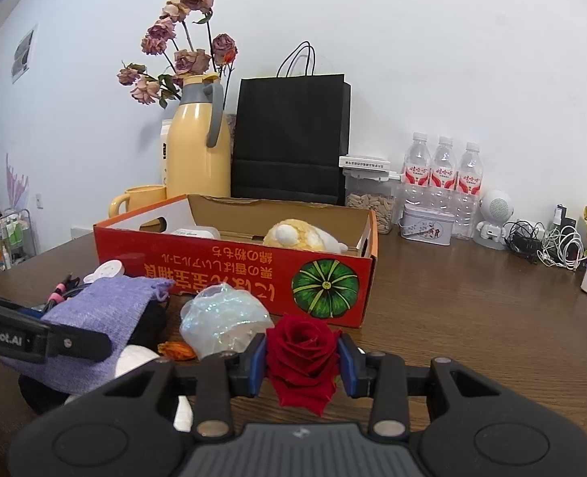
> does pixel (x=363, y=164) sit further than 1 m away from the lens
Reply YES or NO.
NO
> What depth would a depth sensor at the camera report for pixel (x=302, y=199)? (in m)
0.652 m
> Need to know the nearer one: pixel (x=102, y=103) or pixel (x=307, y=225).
pixel (x=307, y=225)
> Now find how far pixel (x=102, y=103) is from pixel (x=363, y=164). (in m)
1.033 m
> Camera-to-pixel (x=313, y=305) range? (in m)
0.268 m
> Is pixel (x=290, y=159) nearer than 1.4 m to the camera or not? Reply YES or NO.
YES
